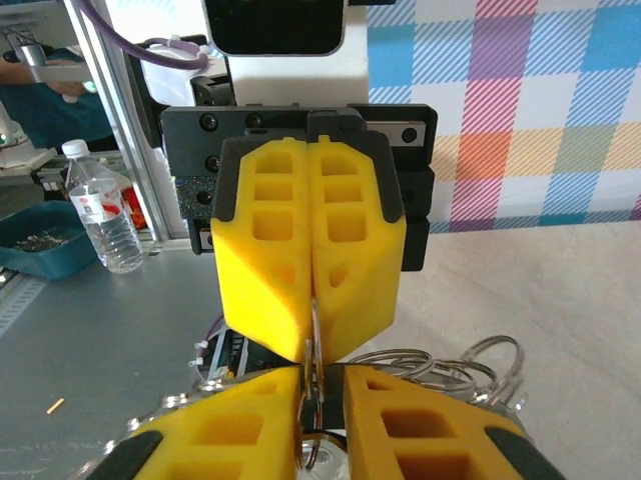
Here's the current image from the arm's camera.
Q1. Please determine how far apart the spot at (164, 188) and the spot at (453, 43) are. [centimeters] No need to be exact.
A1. About 54cm apart.

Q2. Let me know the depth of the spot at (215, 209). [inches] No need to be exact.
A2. Its depth is about 4in.

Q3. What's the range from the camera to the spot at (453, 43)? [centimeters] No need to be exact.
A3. Looks like 59cm.

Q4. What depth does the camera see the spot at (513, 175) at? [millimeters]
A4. The spot at (513, 175) sits about 713mm away.

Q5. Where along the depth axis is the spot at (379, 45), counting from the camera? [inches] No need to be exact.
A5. Roughly 23in from the viewpoint.

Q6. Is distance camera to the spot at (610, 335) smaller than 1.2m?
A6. yes

